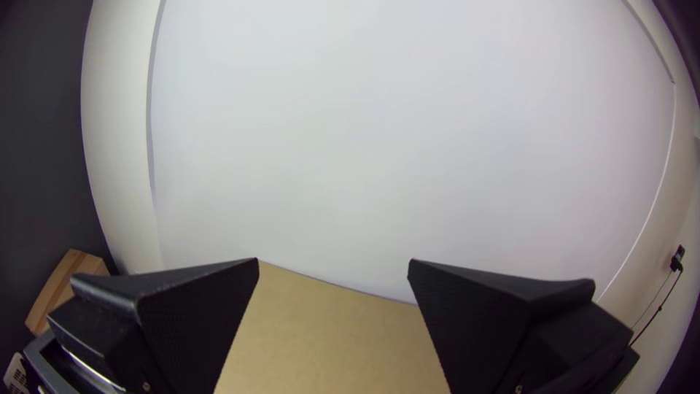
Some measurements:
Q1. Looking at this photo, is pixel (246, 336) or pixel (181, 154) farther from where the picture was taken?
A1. Of pixel (246, 336) and pixel (181, 154), the camera is farther from pixel (181, 154).

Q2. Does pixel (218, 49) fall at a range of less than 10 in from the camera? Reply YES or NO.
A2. NO

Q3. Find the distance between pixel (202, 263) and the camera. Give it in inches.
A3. The camera's distance to pixel (202, 263) comes out to 29.3 in.

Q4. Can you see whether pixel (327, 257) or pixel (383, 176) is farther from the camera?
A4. Of the two, pixel (327, 257) and pixel (383, 176), the farther is pixel (327, 257).

